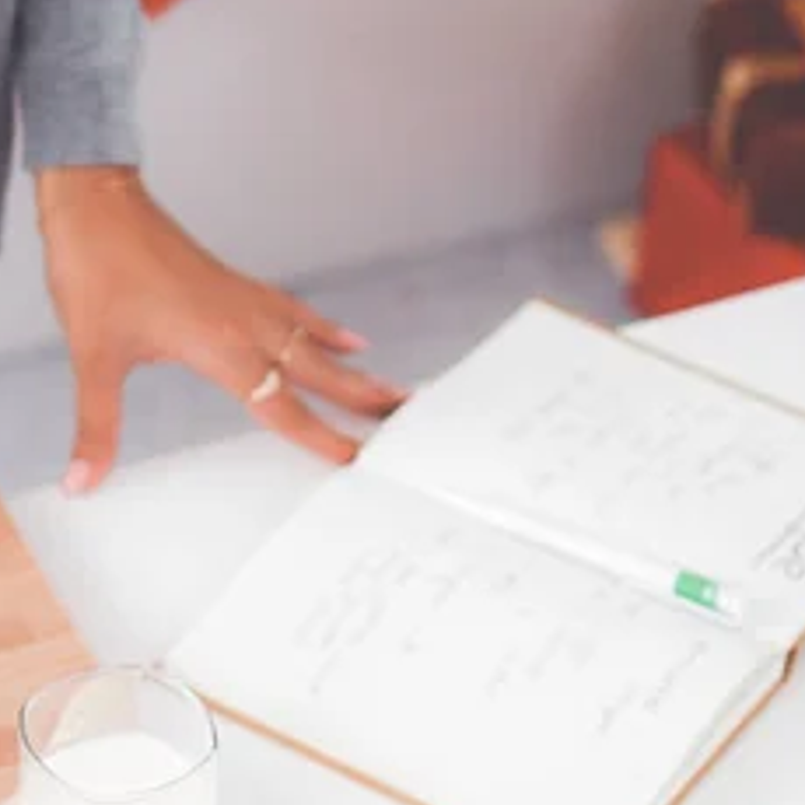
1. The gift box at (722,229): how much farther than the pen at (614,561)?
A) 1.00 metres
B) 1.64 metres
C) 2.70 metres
A
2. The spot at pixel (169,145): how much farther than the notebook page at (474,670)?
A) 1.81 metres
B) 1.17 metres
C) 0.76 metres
B
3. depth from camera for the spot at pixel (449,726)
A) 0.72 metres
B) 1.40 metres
B
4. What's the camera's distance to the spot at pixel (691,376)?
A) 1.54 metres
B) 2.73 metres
A
